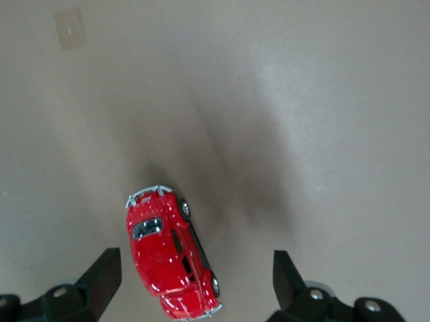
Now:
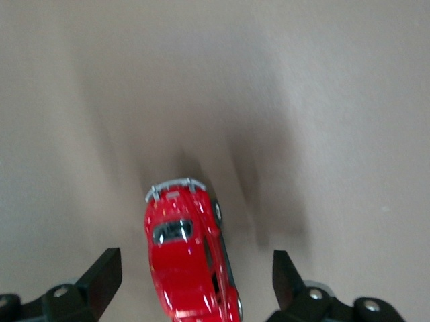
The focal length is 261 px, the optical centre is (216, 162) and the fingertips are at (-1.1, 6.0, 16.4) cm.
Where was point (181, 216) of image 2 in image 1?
[154, 215]
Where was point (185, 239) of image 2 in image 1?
[159, 233]
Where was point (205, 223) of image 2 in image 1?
[174, 218]
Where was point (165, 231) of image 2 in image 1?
[143, 229]
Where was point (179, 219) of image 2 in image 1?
[152, 218]
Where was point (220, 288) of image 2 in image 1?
[192, 268]
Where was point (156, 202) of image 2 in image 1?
[134, 207]
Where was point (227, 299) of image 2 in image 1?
[201, 278]
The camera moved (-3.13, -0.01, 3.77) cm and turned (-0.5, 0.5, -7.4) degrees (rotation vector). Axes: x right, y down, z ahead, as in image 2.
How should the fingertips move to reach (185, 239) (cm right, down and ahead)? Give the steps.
In image 1: (159, 233)
Lens distortion: small
With the camera's turn undone = (159, 233) rotated by (0.5, -0.5, 7.4) degrees = (148, 223)
Shift in x = 148 − 185 = -37 px
Pixels from centre = 148 − 216 = -68 px
Depth = (focal length × move right − pixels from centre × move ahead) / shift = (261 × (-3.13) − (-68) × 3.77) / (-37) = (-816.93 − (-256.36)) / (-37) = -560.57 / (-37) = 15.2 cm
Right of the camera = (x − centre x) × depth / focal length = (185 − 216) × 15.2 / 261 = -1.8 cm
Down from the camera = (y − centre y) × depth / focal length = (239 − 162) × 15.2 / 261 = 4.5 cm
From the fingertips = (right, down, depth) − fingertips = (-1.8, 4.5, 15.2) − (-1.1, 6.0, 16.4) = (-0.7, -1.5, -1.2) cm
If I closed now, would that point be between the fingertips? maybe
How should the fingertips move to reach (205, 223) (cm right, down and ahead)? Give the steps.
In image 1: (174, 218)
Lens distortion: small
With the camera's turn undone = (174, 218) rotated by (0.5, -0.5, 7.4) degrees = (165, 210)
Shift in x = 165 − 205 = -40 px
Pixels from centre = 165 − 216 = -51 px
Depth = (focal length × move right − pixels from centre × move ahead) / shift = (261 × (-3.13) − (-51) × 3.77) / (-40) = (-816.93 − (-192.27)) / (-40) = -624.66 / (-40) = 15.6 cm
Right of the camera = (x − centre x) × depth / focal length = (205 − 216) × 15.6 / 261 = -0.7 cm
Down from the camera = (y − centre y) × depth / focal length = (223 − 162) × 15.6 / 261 = 3.6 cm
From the fingertips = (right, down, depth) − fingertips = (-0.7, 3.6, 15.6) − (-1.1, 6.0, 16.4) = (0.4, -2.4, -0.8) cm
If I closed now, would that point be between the fingertips? no
